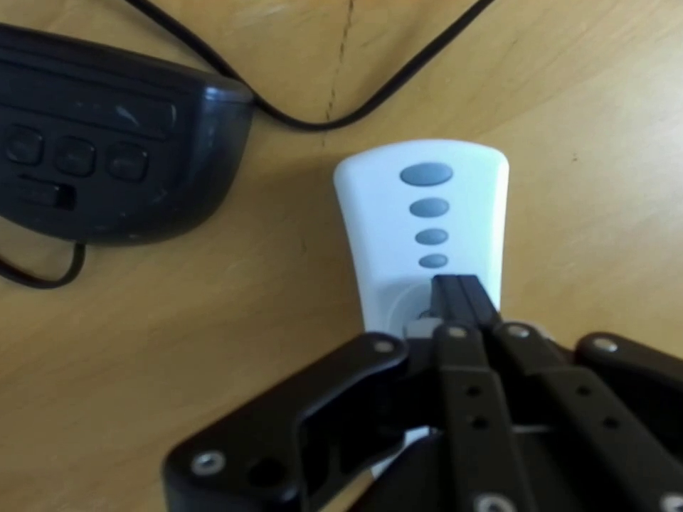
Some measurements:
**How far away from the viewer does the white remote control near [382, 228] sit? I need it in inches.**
7.1in

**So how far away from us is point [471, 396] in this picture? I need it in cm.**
9.5cm

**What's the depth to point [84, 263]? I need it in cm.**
20.5cm

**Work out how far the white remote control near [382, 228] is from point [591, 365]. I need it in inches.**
3.3in

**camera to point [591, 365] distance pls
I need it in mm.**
115mm

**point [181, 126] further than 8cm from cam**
Yes

